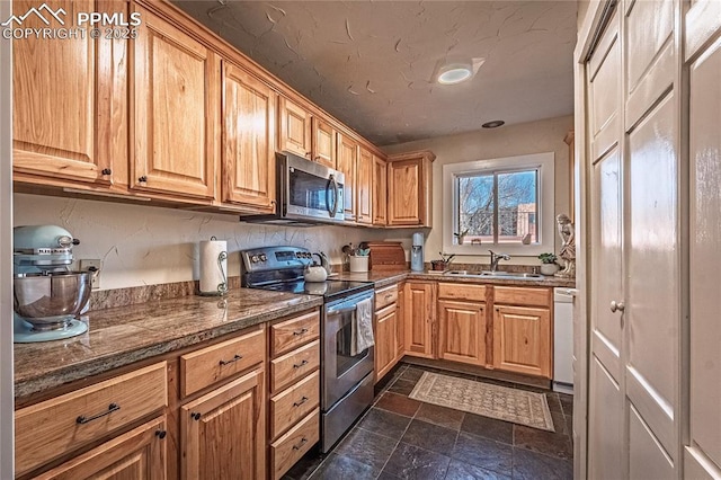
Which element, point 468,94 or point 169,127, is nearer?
point 169,127

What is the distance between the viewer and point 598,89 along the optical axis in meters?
1.26

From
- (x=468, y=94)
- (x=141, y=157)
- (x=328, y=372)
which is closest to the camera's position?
(x=141, y=157)

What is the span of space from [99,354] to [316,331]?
100 centimetres

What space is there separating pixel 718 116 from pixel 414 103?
7.79 ft

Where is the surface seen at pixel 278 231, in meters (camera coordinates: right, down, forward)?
(-0.65, -0.07, 2.47)

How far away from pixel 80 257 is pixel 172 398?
0.80m

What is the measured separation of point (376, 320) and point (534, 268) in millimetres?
1768

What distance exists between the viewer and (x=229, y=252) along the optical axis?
2.03 m

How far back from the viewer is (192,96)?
143 centimetres

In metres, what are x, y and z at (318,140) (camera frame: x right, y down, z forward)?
(-0.32, -0.75, 2.31)

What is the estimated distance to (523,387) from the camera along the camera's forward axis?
2.60 meters

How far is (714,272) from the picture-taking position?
1.70 feet

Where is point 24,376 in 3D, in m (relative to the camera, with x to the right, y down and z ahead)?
(-0.76, 0.31, 0.70)

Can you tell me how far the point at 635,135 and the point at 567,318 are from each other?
1953 millimetres

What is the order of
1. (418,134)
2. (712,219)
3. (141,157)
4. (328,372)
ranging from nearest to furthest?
1. (712,219)
2. (141,157)
3. (328,372)
4. (418,134)

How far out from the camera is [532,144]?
312 centimetres

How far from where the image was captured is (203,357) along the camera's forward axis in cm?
110

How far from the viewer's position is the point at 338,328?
188 centimetres

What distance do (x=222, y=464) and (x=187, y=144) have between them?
1340 millimetres

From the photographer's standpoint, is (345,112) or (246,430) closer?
(246,430)

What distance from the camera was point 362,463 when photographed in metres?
1.68

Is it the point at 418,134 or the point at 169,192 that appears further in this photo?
the point at 418,134
